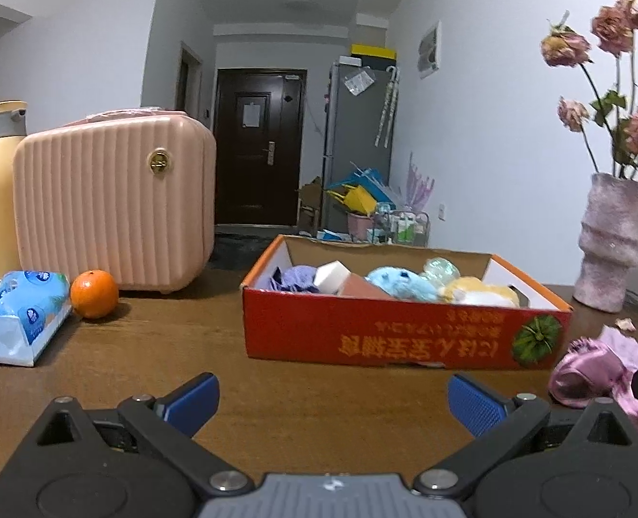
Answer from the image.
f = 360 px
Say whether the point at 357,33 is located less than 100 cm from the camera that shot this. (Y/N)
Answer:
N
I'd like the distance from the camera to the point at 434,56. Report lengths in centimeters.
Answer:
191.1 cm
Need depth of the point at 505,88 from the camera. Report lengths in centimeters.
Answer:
120.0 cm
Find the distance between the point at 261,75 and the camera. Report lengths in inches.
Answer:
168.5 in
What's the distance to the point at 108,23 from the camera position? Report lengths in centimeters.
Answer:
201.7 cm
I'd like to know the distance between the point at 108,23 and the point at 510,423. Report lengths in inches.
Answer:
127.1 in
